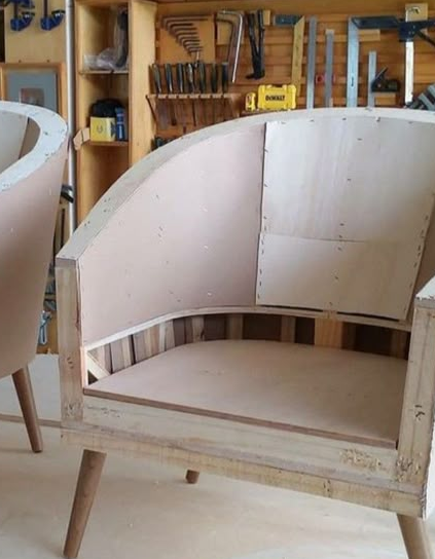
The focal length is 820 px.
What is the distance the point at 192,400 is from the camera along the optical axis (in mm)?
1302

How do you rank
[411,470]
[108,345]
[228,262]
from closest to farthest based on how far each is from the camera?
1. [411,470]
2. [108,345]
3. [228,262]

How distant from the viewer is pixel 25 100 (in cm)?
347

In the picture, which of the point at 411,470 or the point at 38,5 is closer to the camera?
the point at 411,470

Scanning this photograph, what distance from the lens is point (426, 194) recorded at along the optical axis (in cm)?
162

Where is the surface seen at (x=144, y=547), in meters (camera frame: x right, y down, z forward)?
(-0.13, 0.49, 1.53)

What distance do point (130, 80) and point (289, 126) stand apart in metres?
1.75

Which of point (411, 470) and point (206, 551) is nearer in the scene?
point (411, 470)

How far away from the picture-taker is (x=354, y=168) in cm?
168

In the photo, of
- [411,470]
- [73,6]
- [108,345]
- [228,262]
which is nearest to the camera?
[411,470]

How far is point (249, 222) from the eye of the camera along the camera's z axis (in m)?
1.73

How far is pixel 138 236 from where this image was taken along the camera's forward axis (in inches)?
58.7

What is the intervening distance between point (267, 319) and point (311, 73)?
1679mm

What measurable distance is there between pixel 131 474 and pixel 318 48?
1.99 metres

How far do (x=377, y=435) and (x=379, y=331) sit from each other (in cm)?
52

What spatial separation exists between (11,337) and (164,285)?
14.4 inches

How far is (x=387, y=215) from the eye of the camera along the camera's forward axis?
64.9 inches

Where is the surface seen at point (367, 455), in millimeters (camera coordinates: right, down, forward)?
(206, 242, 1152)

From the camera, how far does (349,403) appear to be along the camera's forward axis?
1296mm

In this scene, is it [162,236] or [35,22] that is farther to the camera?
[35,22]

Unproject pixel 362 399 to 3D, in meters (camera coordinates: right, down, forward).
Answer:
(0.23, 0.19, 1.31)

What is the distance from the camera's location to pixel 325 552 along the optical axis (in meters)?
1.54

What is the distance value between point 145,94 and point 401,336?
2.08m
